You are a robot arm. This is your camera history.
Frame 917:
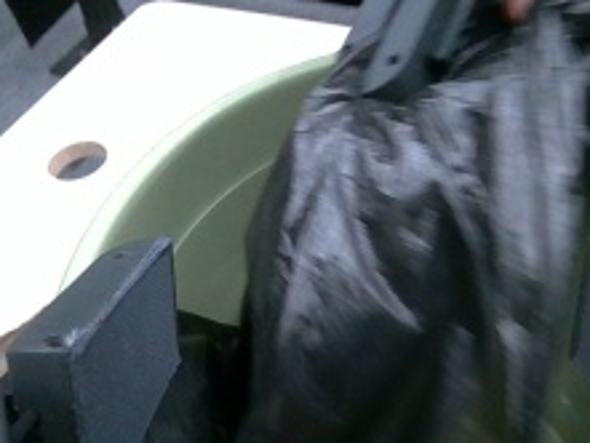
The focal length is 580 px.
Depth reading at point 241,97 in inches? 7.8 in.
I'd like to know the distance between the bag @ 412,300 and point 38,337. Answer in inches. 3.2 in.
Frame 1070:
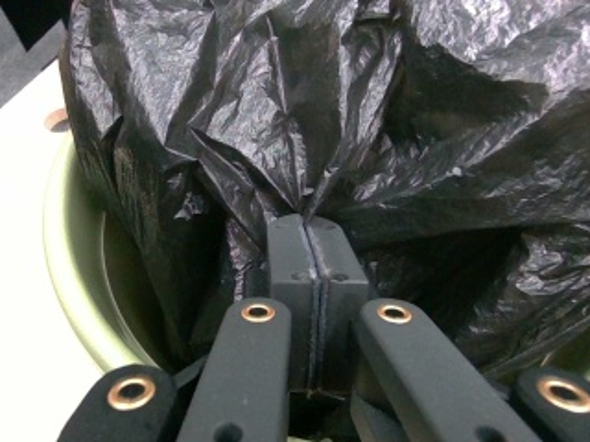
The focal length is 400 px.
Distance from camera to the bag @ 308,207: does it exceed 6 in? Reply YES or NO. NO.
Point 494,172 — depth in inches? 3.9 in.
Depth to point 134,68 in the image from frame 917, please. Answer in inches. 22.5 in.
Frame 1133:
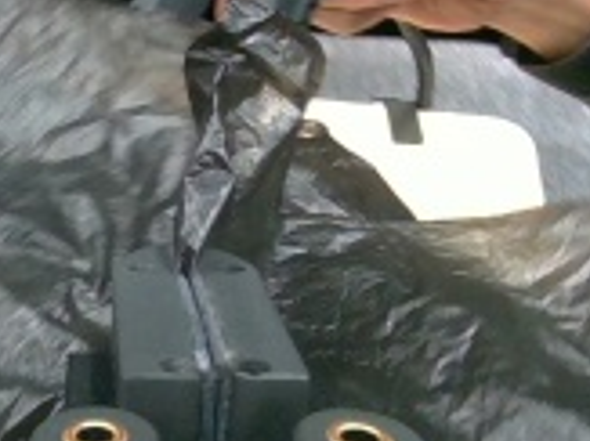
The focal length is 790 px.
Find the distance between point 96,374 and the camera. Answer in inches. 3.5 in.
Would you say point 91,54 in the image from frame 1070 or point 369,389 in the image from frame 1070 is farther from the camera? Point 91,54 in the image from frame 1070.
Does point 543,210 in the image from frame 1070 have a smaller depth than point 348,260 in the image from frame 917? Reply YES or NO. YES.
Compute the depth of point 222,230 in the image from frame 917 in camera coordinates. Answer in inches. 8.2 in.
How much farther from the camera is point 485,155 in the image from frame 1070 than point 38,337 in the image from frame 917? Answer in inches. 1.2 in.
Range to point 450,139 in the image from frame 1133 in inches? 21.8 in.
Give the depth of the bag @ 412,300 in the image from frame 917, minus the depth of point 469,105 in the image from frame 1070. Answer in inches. 0.8 in.
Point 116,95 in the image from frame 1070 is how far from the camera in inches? 5.0 in.
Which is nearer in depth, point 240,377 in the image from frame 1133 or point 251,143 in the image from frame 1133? Point 240,377 in the image from frame 1133.
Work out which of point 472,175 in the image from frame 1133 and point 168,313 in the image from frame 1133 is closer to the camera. Point 168,313 in the image from frame 1133.
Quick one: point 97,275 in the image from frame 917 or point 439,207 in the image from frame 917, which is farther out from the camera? Point 439,207 in the image from frame 917.
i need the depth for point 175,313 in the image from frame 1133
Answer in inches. 3.6 in.
